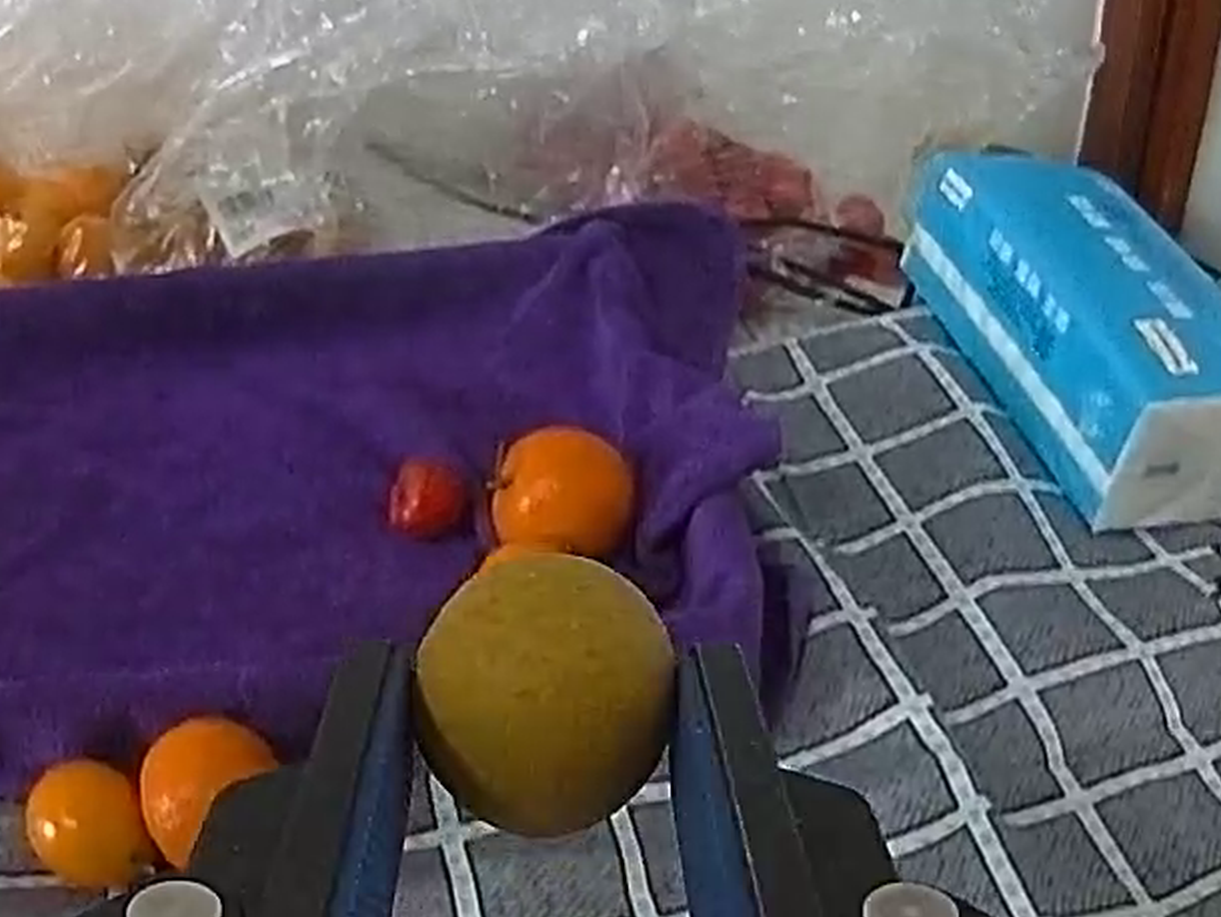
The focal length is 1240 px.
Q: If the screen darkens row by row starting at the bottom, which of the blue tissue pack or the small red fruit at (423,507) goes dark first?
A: the small red fruit
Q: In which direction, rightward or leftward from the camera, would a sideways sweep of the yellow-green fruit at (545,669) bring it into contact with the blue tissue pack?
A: rightward
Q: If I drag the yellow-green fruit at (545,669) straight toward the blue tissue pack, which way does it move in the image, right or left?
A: right
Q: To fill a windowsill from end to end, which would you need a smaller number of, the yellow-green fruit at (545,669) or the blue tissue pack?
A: the blue tissue pack
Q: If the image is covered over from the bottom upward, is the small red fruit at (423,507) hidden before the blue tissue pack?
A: yes
